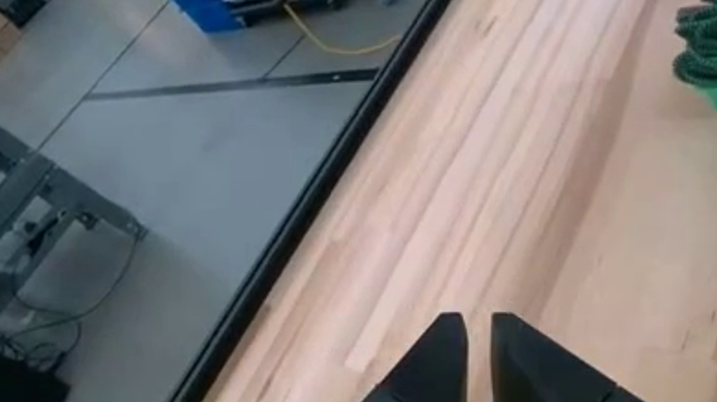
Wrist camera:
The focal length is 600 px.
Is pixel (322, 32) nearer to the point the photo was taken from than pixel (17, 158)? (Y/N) N.
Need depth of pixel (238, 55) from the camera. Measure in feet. Approximately 12 ft.
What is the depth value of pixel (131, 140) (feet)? Approximately 12 ft.
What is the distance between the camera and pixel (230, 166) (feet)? Approximately 9 ft.
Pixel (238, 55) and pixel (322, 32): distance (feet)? Approximately 2 ft.
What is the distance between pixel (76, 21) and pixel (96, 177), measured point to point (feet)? Approximately 8 ft.
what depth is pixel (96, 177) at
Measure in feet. Approximately 12 ft.
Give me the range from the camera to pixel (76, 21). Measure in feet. Approximately 18 ft.
